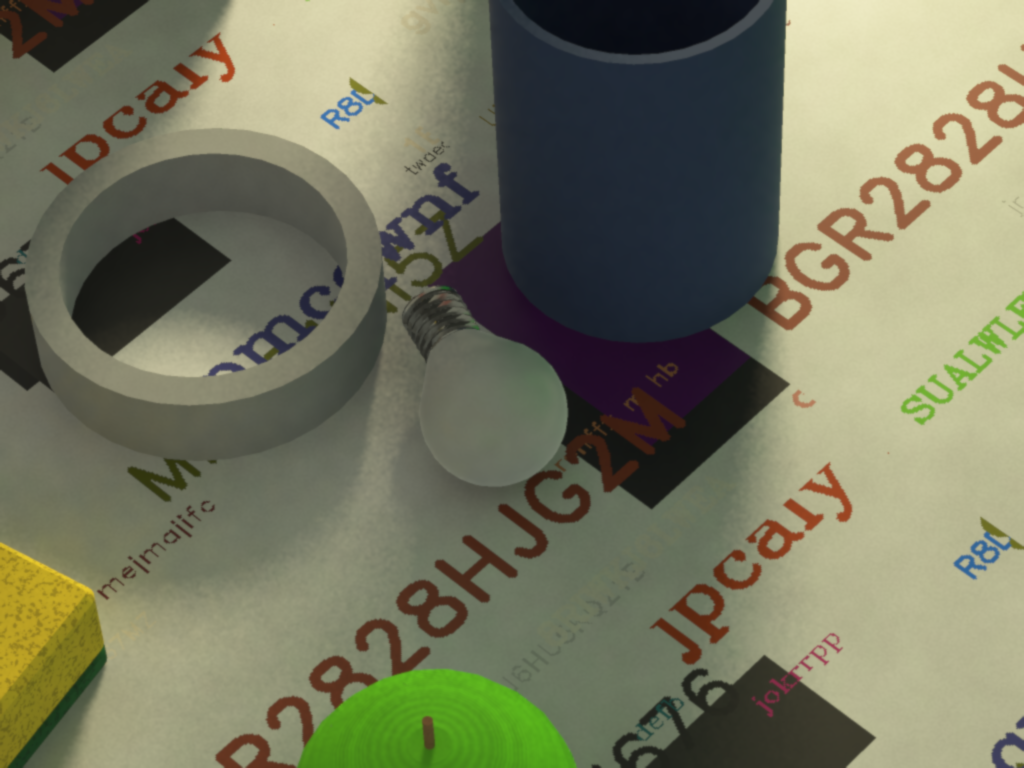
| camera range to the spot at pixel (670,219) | 97.5cm |
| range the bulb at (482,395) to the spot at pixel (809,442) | 9.2cm |
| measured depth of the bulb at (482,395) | 96.0cm |
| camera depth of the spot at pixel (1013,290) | 102.1cm |
